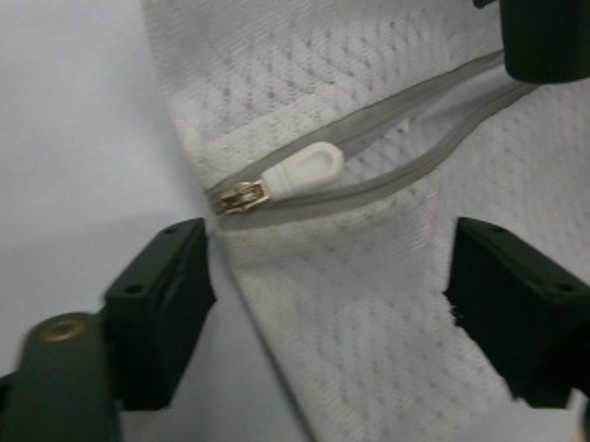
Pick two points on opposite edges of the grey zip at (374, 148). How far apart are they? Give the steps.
Real size ≈ 2.9 cm
Opposite edges: (357, 112), (394, 190)
Apparent size = √((394 − 357)² + (190 − 112)²) = 86 px
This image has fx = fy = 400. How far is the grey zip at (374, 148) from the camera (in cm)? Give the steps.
Depth = focal length × real size / apparent size = 400 × 2.9 / 86 = 13.5 cm
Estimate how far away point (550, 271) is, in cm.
7.3
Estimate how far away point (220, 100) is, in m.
0.122
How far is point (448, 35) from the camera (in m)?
0.150
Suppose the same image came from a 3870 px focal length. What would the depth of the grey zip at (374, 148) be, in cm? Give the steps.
Depth = focal length × real size / apparent size = 3870 × 2.9 / 86 = 130.5 cm
